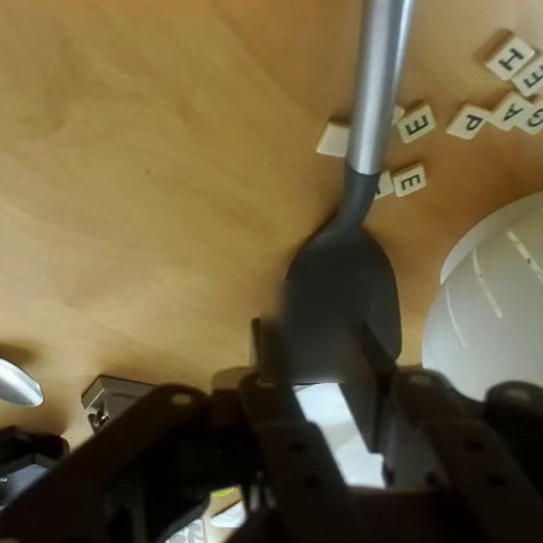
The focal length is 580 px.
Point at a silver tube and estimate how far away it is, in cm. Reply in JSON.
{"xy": [380, 95], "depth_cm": 28.6}
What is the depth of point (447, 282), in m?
0.38
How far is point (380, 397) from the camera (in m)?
0.14
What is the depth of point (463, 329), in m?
0.34
